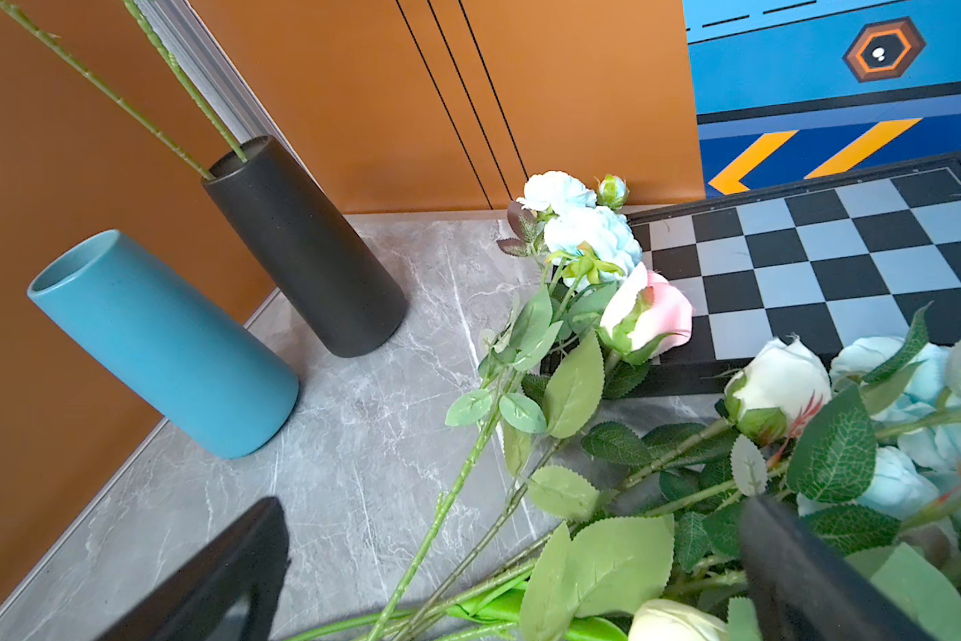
Query: Which is larger in real life: the pink rose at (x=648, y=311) or the black vase at (x=337, y=286)?
Result: black vase
Query: relative to the teal vase at (x=108, y=291), is the black vase at (x=337, y=286) left or right in the picture?
Result: right
Query: In the photo, is the teal vase at (x=108, y=291) right or left of the pink rose?
Result: left
